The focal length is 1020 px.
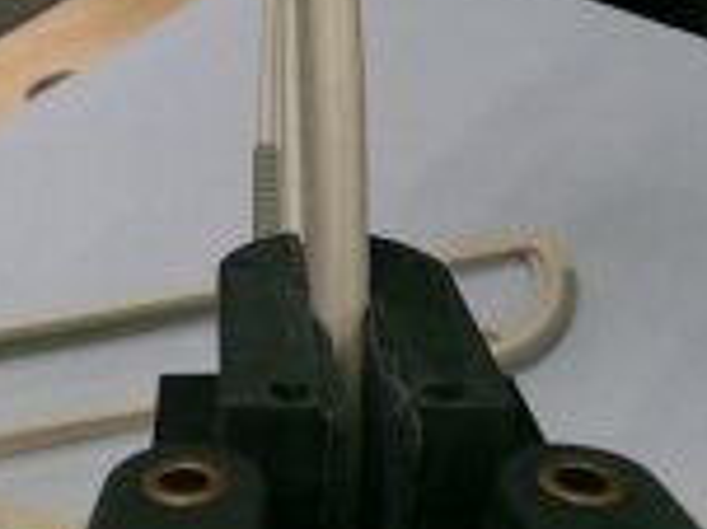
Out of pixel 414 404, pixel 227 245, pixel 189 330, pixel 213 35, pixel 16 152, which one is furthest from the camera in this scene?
pixel 213 35

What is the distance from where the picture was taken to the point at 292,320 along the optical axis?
0.09m

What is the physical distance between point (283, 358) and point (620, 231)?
1.427 ft

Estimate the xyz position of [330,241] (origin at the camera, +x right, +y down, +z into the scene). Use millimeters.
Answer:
(-2, -2, 93)

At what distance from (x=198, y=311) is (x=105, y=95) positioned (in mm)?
180

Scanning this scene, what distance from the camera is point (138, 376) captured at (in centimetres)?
42.9

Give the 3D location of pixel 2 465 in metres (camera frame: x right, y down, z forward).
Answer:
(-0.142, 0.081, 0.396)

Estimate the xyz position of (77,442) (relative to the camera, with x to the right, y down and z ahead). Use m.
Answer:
(-0.114, 0.073, 0.406)

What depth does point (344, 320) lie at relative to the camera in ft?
0.31

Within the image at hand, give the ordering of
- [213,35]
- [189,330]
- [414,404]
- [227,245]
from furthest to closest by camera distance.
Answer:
[213,35]
[227,245]
[189,330]
[414,404]

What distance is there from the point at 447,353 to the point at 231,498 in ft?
0.08

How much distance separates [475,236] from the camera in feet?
1.62

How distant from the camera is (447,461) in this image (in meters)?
0.08

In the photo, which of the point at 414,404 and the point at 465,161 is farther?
the point at 465,161

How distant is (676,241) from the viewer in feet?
1.63

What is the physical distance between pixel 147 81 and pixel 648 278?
293mm

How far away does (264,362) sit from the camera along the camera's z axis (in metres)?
0.08

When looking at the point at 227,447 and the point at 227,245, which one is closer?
the point at 227,447

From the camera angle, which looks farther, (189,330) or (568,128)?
(568,128)

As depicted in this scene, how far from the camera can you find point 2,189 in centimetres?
51.2

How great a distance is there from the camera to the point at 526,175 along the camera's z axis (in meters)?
0.53

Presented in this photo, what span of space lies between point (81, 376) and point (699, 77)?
376 mm

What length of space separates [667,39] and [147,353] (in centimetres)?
36.1
